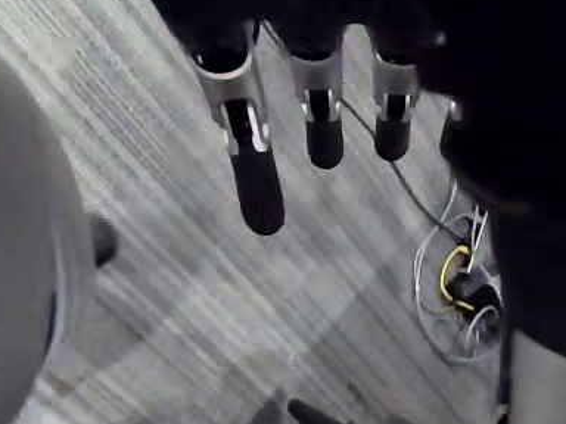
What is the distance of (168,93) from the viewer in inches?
23.05

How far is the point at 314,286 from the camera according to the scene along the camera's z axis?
665 millimetres

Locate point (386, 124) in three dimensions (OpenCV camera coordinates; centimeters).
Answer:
(3.9, -3.3, 16.5)

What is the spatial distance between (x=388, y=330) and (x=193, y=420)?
0.31m

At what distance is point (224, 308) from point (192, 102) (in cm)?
27.0

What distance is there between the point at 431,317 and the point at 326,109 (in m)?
0.68

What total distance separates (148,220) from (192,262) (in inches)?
2.95

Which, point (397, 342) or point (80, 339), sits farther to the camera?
point (397, 342)

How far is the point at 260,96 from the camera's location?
12.6cm

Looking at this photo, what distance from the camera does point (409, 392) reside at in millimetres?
726

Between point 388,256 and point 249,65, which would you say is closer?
point 249,65

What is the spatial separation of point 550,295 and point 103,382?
0.58 meters

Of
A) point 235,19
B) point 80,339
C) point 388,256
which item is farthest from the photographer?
point 388,256

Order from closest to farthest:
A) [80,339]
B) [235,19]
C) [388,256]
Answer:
[235,19], [80,339], [388,256]

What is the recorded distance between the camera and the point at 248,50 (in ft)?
0.32

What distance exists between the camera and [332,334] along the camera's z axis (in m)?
0.67

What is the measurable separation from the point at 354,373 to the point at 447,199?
34.4 cm

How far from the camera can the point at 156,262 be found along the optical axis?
1.925ft

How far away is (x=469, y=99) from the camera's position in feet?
0.22

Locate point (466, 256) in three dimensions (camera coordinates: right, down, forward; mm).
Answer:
(342, 86, 788)

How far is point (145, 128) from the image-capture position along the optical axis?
576 mm

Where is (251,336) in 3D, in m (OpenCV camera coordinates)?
(-0.041, 0.171, 0.628)

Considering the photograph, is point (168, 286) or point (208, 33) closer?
point (208, 33)
